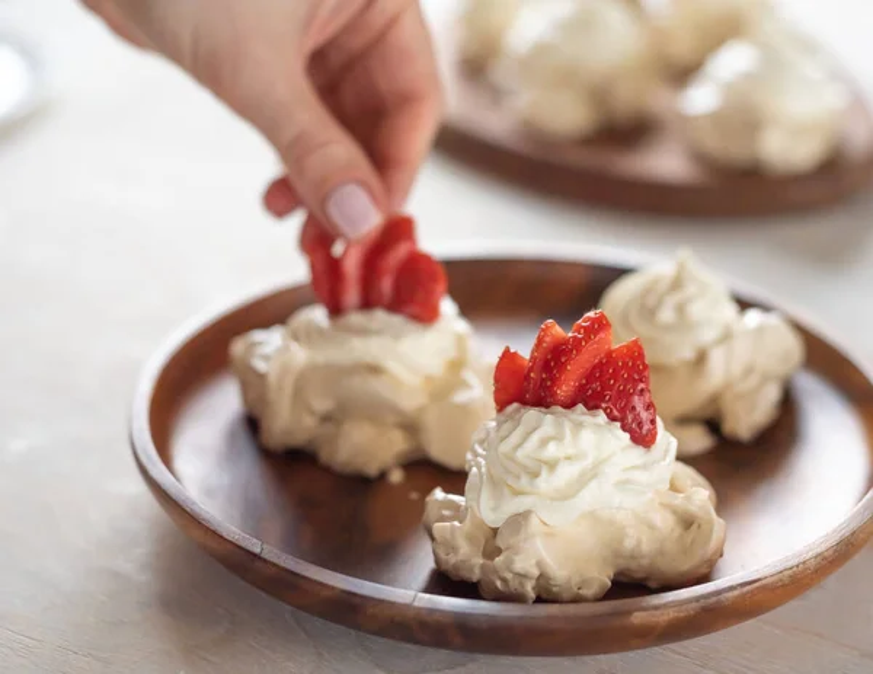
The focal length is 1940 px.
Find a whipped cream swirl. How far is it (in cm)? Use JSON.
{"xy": [562, 465], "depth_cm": 51.5}
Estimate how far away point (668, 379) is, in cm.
61.7
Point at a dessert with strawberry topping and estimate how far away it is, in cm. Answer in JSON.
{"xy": [573, 481], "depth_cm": 51.8}
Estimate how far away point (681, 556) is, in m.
0.522
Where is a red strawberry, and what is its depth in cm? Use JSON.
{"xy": [623, 392], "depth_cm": 52.1}
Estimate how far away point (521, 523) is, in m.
0.518
